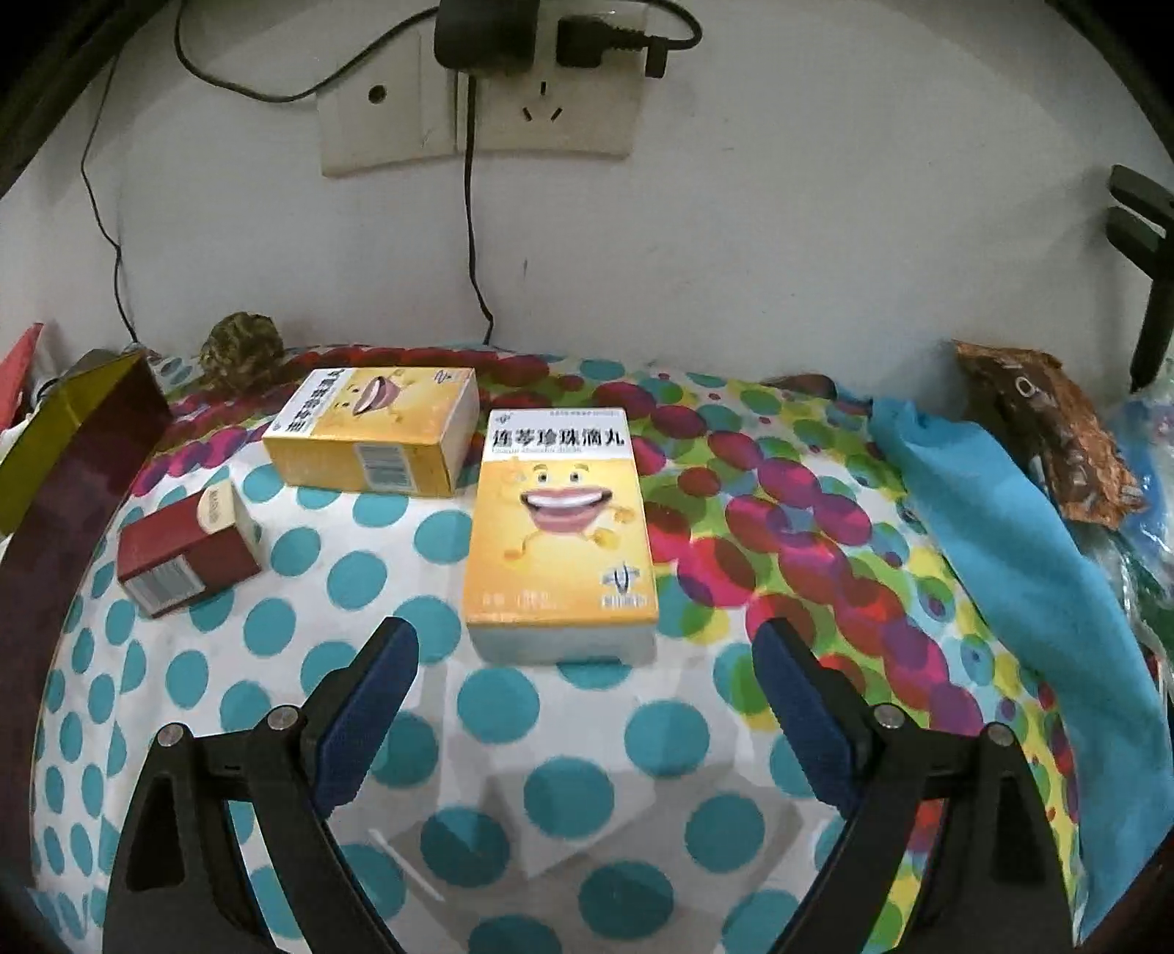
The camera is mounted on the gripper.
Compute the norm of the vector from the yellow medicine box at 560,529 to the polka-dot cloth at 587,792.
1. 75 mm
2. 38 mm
1
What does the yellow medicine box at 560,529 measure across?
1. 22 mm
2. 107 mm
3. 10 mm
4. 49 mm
4
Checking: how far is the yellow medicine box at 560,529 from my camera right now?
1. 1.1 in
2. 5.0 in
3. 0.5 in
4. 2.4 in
2
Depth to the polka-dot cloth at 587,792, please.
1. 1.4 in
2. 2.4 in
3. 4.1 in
3
